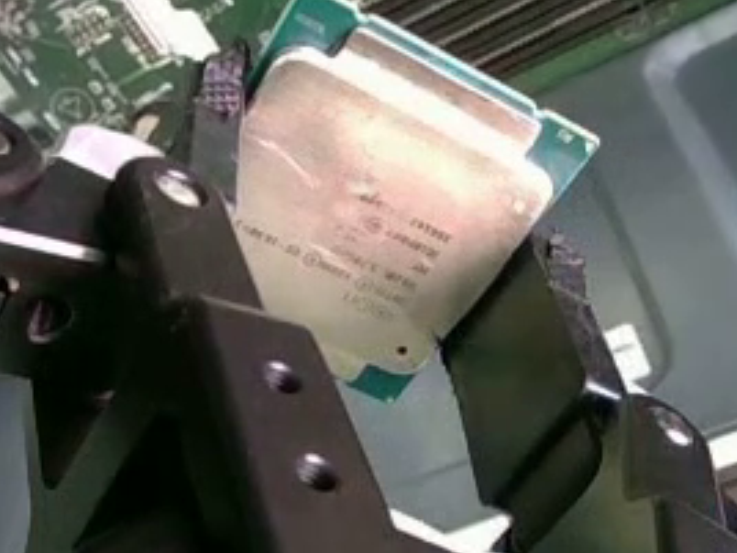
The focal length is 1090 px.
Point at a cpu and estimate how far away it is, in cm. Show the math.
Location: (389, 215)
Opposite edges: (239, 131), (497, 273)
Span in the image = sqrt((497 - 239)^2 + (273 - 131)^2) = 294 px
Physical span ≈ 4.1 cm
Distance = focal length * physical span / span in the image = 1090 * 4.1 / 294 = 15.2 cm
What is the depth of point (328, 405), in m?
0.090
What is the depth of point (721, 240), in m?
0.232
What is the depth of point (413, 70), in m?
0.150
